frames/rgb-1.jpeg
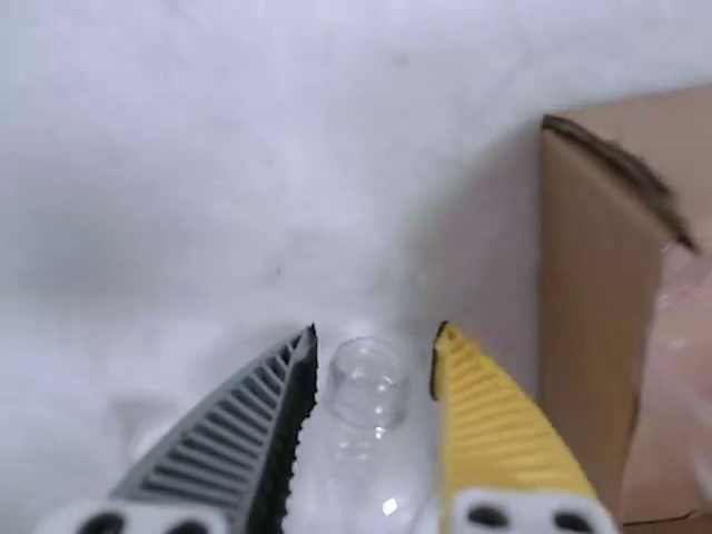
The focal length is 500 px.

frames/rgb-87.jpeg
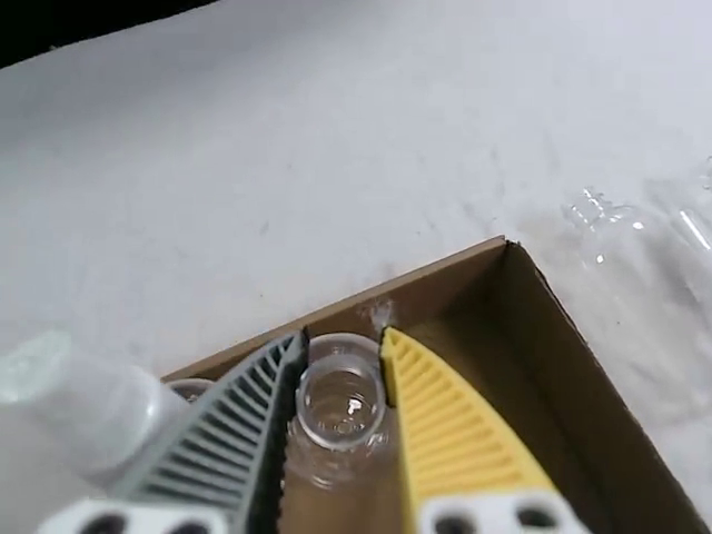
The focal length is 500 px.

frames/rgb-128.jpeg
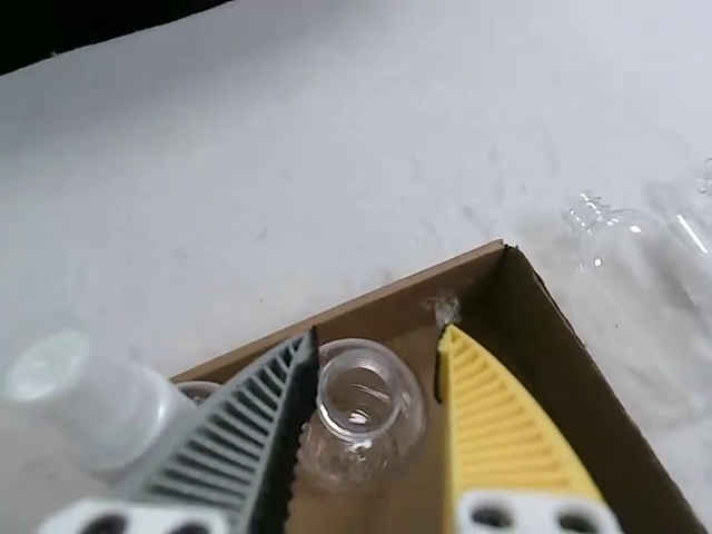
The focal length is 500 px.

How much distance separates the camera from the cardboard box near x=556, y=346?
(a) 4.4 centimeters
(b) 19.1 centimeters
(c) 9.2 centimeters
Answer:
(b)
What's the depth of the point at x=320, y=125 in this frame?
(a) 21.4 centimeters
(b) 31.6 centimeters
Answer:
(b)
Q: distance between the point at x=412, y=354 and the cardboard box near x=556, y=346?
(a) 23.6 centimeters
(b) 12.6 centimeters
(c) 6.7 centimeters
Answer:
(c)
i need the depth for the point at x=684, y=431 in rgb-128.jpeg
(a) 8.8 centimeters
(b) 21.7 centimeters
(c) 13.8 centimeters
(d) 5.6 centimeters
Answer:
(b)
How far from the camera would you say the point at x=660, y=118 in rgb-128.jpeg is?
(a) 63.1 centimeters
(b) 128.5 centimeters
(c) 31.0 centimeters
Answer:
(c)
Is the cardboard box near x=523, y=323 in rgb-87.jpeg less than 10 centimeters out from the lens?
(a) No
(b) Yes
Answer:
(a)
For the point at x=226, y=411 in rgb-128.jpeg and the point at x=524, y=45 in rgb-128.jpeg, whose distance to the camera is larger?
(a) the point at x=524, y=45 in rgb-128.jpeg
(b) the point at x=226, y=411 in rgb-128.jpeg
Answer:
(a)
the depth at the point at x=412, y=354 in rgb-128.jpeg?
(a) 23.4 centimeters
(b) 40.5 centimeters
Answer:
(a)
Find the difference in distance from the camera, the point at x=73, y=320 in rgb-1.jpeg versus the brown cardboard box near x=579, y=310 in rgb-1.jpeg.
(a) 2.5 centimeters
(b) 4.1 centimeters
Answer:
(a)
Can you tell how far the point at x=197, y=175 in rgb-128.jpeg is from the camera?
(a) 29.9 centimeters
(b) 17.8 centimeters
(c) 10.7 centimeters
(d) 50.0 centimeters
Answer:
(a)
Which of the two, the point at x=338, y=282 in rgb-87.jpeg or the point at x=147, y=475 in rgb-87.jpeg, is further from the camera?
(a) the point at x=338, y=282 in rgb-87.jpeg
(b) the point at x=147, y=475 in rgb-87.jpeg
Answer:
(a)
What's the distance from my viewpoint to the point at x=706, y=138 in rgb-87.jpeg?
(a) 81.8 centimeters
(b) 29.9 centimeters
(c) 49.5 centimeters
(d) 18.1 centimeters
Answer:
(b)
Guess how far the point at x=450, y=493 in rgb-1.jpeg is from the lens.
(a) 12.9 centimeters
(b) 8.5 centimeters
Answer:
(b)
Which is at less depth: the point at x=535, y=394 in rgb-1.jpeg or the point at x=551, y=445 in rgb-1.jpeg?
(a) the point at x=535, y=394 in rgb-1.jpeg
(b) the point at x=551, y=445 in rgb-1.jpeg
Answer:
(b)
